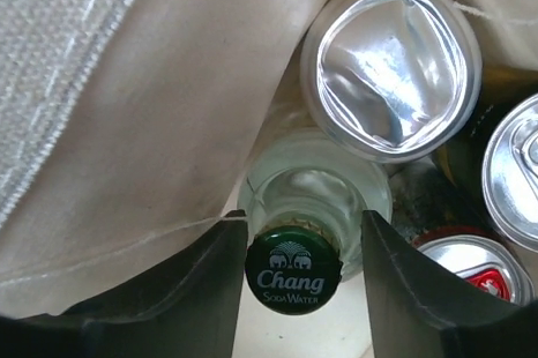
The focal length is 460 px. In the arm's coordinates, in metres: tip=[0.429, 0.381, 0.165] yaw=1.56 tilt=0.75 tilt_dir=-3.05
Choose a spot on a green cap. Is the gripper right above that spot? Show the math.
Green cap: pixel (292, 265)
Spot straight below the gripper: (302, 220)
Gap right in the image ~ 0.001 m
Gap up in the image ~ -0.006 m
Image right, in the arm's axes = (cos(yaw), sin(yaw)) = (cos(1.56), sin(1.56)) = (0.011, 1.000)
Image up, in the arm's axes = (-sin(yaw), cos(yaw)) = (-1.000, 0.011)
Move = gap right * image right + gap up * image up = 0.001 * (0.011, 1.000) + (-0.006) * (-1.000, 0.011) = (0.006, 0.001) m
Target = tip + move = (0.429, 0.381) + (0.006, 0.001) = (0.435, 0.382) m
Length of the move = sqrt(0.006**2 + 0.001**2) = 0.006 m
Lined up (within 0.02 m)? 0.006 < 0.02, so yes
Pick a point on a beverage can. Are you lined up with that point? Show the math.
Beverage can: pixel (390, 60)
Spot straight below the gripper: (302, 220)
Gap right in the image ~ 0.028 m
Gap up in the image ~ 0.050 m
Image right, in the arm's axes = (cos(yaw), sin(yaw)) = (cos(1.56), sin(1.56)) = (0.011, 1.000)
Image up, in the arm's axes = (-sin(yaw), cos(yaw)) = (-1.000, 0.011)
Move = gap right * image right + gap up * image up = 0.028 * (0.011, 1.000) + 0.050 * (-1.000, 0.011) = (-0.050, 0.029) m
Target = tip + move = (0.429, 0.381) + (-0.050, 0.029) = (0.379, 0.410) m
Length of the move = sqrt((-0.050)**2 + 0.029**2) = 0.058 m
Lined up (within 0.02 m)? 0.058 >= 0.02, so no
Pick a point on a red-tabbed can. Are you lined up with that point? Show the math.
Red-tabbed can: pixel (431, 215)
Spot straight below the gripper: (302, 220)
Gap right in the image ~ 0.047 m
Gap up in the image ~ -0.006 m
Image right, in the arm's axes = (cos(yaw), sin(yaw)) = (cos(1.56), sin(1.56)) = (0.011, 1.000)
Image up, in the arm's axes = (-sin(yaw), cos(yaw)) = (-1.000, 0.011)
Move = gap right * image right + gap up * image up = 0.047 * (0.011, 1.000) + (-0.006) * (-1.000, 0.011) = (0.007, 0.047) m
Target = tip + move = (0.429, 0.381) + (0.007, 0.047) = (0.436, 0.428) m
Length of the move = sqrt(0.007**2 + 0.047**2) = 0.048 m
Lined up (within 0.02 m)? 0.048 >= 0.02, so no
